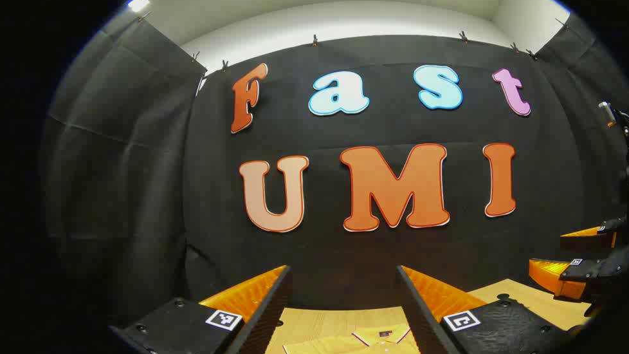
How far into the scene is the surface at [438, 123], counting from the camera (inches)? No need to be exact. Roughly 26 inches
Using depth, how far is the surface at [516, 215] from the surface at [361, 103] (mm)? Roughly 870 millimeters
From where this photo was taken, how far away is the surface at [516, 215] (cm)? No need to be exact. Roughly 54 centimeters
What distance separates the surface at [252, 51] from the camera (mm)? Roughly 1185 millimeters
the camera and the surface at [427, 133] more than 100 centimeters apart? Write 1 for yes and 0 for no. 0
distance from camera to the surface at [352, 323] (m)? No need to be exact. Roughly 0.57 meters
